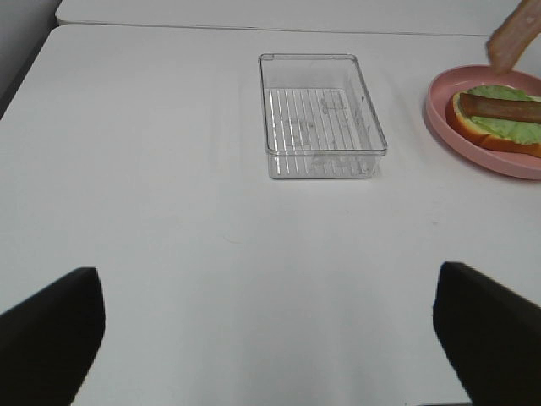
planar fingertip move to the brown bacon strip near 510,40 ... Right: 255 millimeters / up: 57 millimeters.
the brown bacon strip near 510,40 depth along approach from the fingertips ... 355 millimeters.
